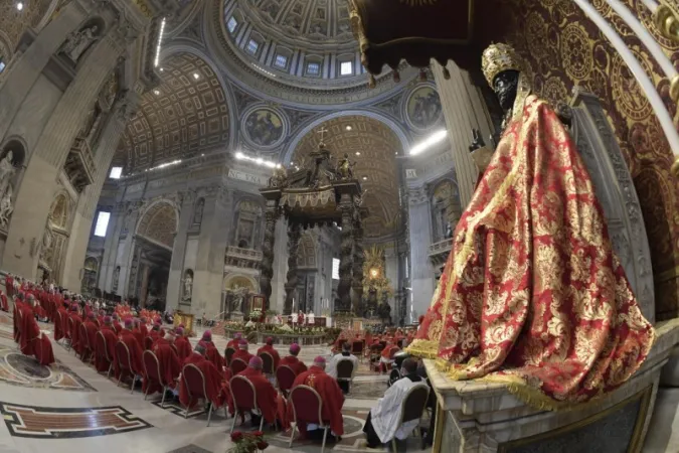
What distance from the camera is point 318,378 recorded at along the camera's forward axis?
3047 millimetres

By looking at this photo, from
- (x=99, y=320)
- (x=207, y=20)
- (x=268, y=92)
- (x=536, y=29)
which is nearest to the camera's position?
(x=536, y=29)

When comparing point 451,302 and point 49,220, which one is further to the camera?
point 49,220

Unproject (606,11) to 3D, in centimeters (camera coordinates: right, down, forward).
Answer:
(153, -123, 189)

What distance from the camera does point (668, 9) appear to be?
1.24 meters

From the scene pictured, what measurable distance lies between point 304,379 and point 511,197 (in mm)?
2502

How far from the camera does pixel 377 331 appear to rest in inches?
682

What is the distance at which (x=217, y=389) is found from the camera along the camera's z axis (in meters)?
3.71

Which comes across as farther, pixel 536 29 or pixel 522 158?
pixel 536 29

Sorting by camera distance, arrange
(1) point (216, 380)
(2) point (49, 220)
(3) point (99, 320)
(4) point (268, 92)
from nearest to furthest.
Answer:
(1) point (216, 380)
(3) point (99, 320)
(2) point (49, 220)
(4) point (268, 92)

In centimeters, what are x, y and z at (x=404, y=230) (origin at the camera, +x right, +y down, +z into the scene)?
(571, 31, 2869)

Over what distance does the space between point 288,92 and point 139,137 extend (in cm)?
1178

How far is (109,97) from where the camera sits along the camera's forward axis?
1391 centimetres

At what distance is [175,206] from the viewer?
74.7 ft

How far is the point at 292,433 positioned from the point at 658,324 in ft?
9.40

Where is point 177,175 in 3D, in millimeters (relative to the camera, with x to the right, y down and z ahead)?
(-11622, -3645, 23594)

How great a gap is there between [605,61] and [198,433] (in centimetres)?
428

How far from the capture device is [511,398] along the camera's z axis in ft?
3.32

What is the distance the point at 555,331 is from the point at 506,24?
3186 millimetres

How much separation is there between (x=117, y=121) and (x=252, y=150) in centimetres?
926

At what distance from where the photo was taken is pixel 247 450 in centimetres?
175

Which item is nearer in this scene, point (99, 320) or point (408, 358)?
point (408, 358)

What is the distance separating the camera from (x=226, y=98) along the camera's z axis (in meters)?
22.0
